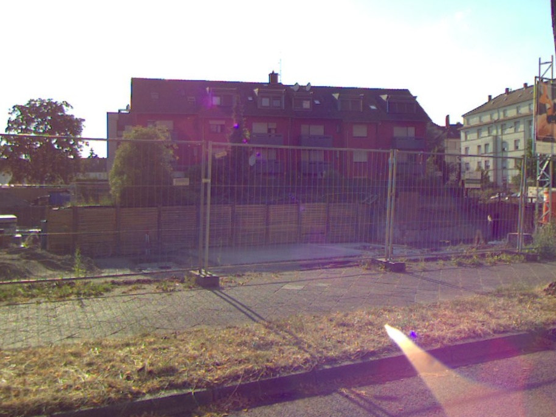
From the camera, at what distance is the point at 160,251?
4079 centimetres

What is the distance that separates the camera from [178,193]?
4632 cm

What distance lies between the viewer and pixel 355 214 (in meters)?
53.0

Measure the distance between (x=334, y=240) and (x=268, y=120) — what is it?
71.6 feet

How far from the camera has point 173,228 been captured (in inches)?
1763

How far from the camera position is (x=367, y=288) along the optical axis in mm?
8089

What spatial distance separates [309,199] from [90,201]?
1797 centimetres

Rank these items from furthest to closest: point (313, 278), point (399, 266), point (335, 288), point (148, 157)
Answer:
point (148, 157) → point (399, 266) → point (313, 278) → point (335, 288)

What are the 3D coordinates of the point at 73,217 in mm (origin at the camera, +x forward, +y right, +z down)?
(41112, -13984, 537)

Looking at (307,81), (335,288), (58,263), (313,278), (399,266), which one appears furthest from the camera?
(307,81)

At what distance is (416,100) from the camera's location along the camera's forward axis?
7168cm

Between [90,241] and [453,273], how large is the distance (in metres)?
36.1

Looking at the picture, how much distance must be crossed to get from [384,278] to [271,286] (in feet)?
5.81

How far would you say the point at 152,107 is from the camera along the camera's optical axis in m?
61.1

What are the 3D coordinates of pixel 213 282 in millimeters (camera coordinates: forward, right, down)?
(8366, -900, 981)

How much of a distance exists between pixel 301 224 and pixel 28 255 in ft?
80.2

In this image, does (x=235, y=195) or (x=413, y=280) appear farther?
(x=235, y=195)

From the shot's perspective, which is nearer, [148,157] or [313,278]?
[313,278]

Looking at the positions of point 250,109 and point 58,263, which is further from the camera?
point 250,109

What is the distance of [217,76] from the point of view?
226 ft

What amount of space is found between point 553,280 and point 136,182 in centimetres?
4053

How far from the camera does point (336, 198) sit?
2052 inches

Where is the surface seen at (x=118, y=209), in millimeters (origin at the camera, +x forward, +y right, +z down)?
(42688, -11335, 45)
